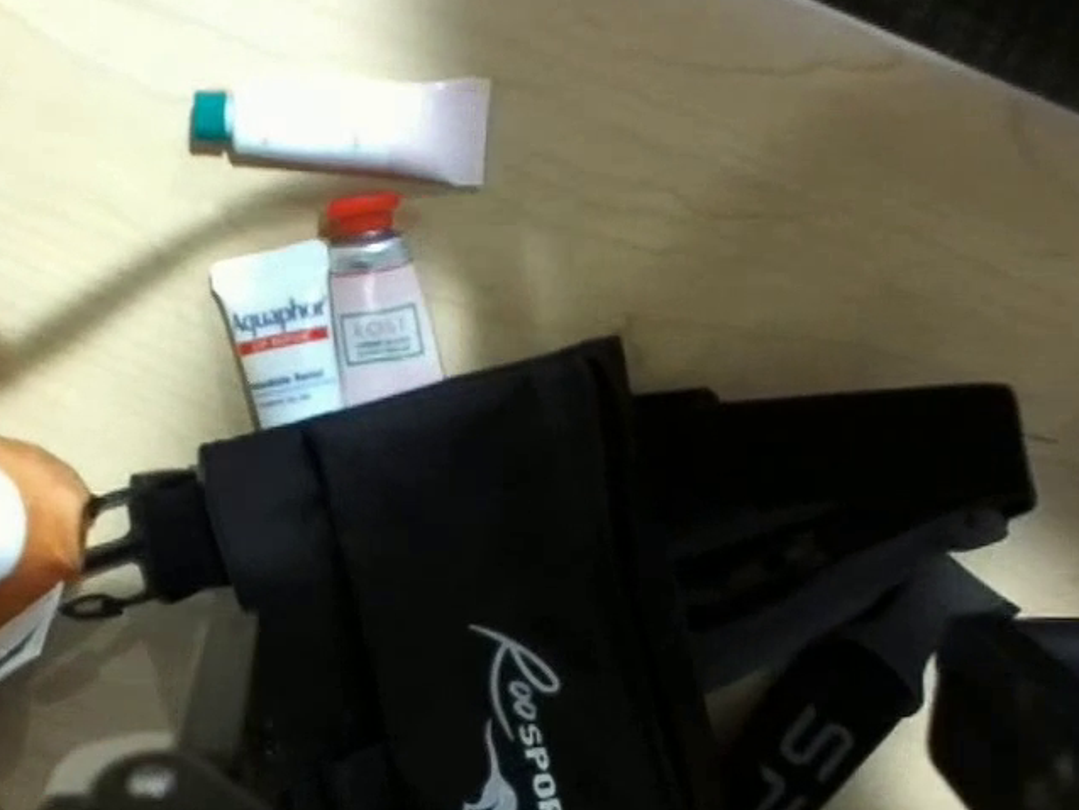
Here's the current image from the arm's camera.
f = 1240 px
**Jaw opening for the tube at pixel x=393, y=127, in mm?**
20 millimeters

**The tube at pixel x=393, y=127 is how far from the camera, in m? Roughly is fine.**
0.29 meters

